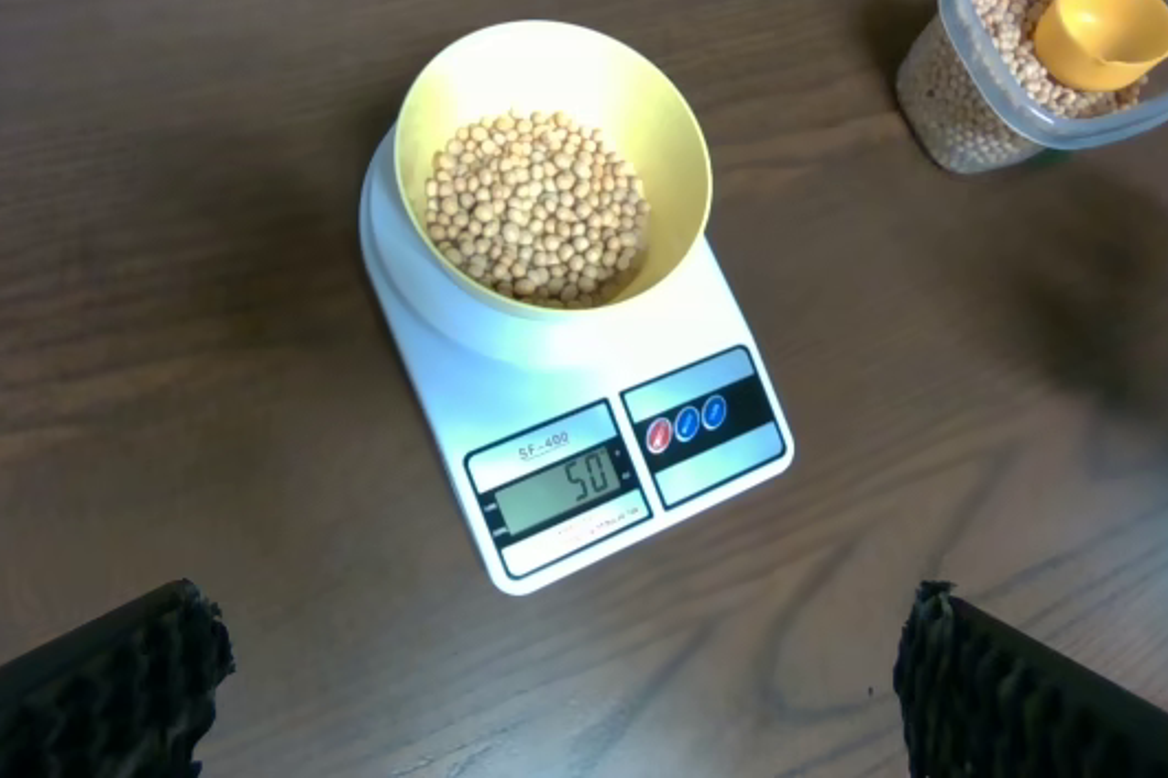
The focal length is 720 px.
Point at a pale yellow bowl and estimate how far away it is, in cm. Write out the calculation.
Pixel: (535, 64)
Opposite edges: (475, 33), (628, 300)
Apparent size = √((628 - 475)² + (300 - 33)²) = 308 px
True size ≈ 11.6 cm
Depth = focal length × true size / apparent size = 720 × 11.6 / 308 = 27.1 cm
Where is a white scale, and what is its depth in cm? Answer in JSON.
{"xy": [610, 425], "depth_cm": 30.7}
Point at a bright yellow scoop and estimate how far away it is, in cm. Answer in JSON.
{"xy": [1107, 34], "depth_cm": 38.8}
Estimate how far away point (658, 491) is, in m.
0.311
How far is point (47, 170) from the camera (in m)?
0.301
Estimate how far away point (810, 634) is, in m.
0.328
